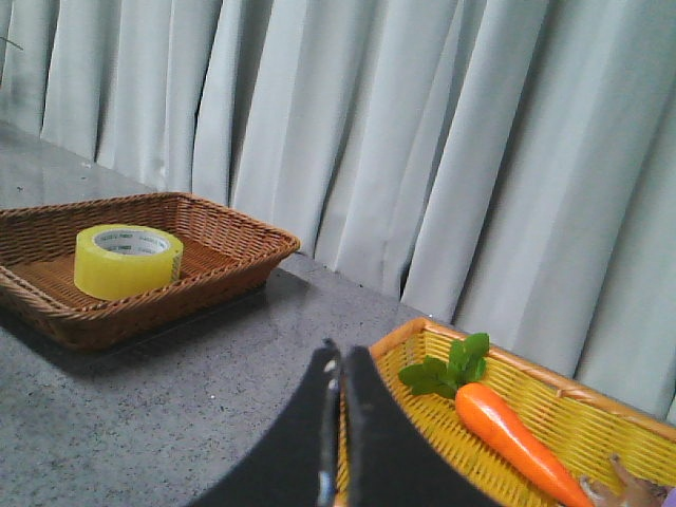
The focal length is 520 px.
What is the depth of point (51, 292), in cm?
54.0
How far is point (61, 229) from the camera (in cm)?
62.5
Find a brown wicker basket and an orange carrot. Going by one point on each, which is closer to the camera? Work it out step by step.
Brown wicker basket: pixel (233, 250), depth ~ 72.5 cm
Orange carrot: pixel (484, 412), depth ~ 46.0 cm
Comparison: 46.0 < 72.5
Closer to the camera: orange carrot
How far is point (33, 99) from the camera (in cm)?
110.4
